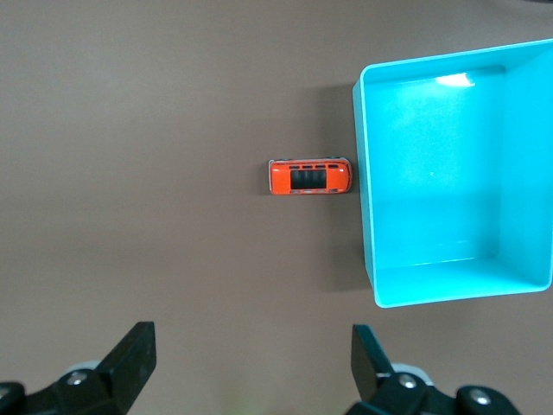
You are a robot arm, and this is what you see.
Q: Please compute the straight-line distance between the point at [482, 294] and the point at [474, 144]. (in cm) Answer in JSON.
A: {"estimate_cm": 22.3}
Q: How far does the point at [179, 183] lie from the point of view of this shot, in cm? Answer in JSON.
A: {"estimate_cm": 52.8}
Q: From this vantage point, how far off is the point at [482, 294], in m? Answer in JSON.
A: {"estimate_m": 0.454}
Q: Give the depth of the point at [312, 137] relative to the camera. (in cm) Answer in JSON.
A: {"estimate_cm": 50.9}
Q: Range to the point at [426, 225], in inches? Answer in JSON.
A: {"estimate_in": 21.3}
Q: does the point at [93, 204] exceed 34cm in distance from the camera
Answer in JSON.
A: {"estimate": true}
